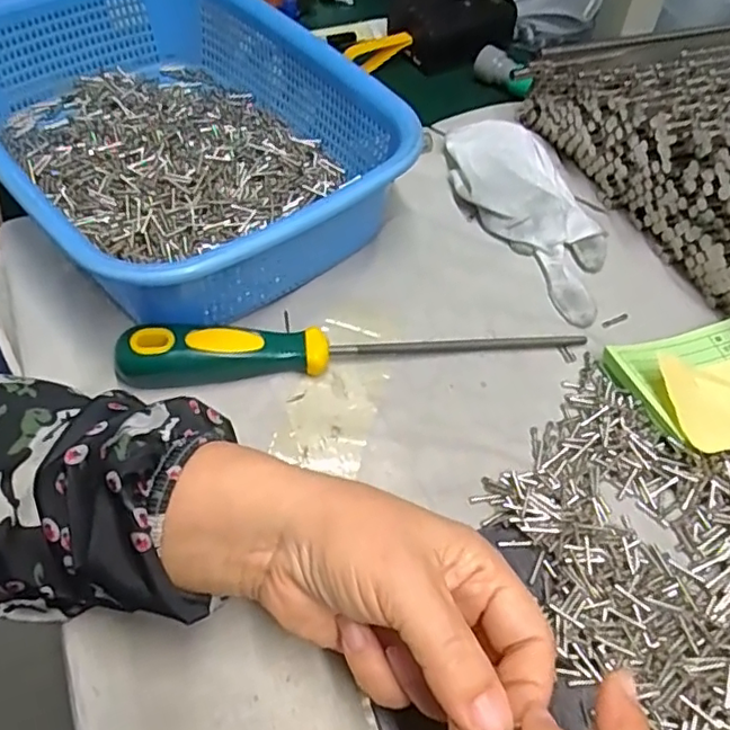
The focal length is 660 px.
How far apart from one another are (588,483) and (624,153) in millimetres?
228

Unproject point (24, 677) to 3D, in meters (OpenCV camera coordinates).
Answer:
(-0.289, 0.265, 0.559)

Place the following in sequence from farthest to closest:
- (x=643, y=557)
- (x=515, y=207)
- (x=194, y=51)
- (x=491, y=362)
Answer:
(x=194, y=51) > (x=515, y=207) > (x=491, y=362) > (x=643, y=557)

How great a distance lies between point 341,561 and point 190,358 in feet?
0.508

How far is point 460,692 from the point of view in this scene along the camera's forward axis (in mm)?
197

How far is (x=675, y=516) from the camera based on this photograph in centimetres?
31.7

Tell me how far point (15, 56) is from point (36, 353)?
0.225 metres

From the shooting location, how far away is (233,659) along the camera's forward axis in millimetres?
269

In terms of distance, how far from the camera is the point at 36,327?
0.376 meters

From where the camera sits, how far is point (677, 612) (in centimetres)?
28.6

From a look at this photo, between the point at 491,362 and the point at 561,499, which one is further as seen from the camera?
the point at 491,362

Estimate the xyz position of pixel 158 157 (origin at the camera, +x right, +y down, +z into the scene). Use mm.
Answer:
(-131, -132, 418)

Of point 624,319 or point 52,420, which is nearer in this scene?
point 52,420

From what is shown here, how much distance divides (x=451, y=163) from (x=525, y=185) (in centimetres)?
5.4

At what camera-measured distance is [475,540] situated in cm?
23.4

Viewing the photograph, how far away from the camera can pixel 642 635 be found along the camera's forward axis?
277 millimetres

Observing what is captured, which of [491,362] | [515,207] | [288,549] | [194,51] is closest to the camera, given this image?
[288,549]

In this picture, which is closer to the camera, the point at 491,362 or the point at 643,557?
the point at 643,557

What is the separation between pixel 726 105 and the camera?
33.8 cm

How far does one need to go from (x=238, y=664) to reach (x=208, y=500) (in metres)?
0.077

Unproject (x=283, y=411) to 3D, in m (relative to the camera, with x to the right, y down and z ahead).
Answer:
(-0.042, 0.024, 0.340)

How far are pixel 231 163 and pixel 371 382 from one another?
0.173m

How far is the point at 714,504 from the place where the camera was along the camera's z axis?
315 mm
